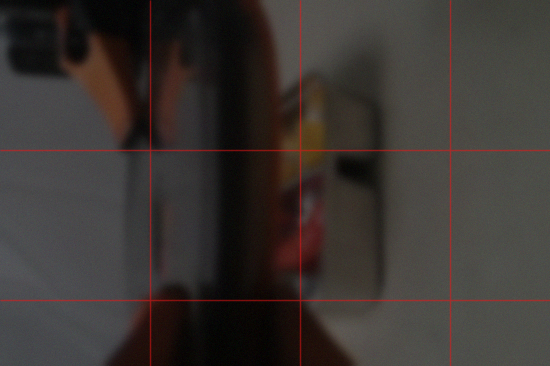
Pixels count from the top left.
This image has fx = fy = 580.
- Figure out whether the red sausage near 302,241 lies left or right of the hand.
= right
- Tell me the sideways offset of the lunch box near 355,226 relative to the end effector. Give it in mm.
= right by 103
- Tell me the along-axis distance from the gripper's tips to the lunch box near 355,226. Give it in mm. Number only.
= 311
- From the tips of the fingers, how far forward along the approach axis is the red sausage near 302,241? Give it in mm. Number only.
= 373
